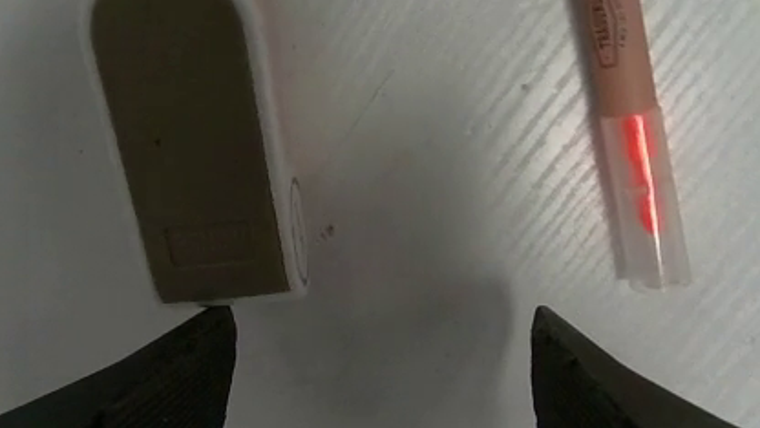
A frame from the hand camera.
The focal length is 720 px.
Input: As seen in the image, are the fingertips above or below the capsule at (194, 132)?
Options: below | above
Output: below
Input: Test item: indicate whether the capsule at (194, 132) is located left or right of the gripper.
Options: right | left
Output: left
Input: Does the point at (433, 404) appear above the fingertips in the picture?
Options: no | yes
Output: no
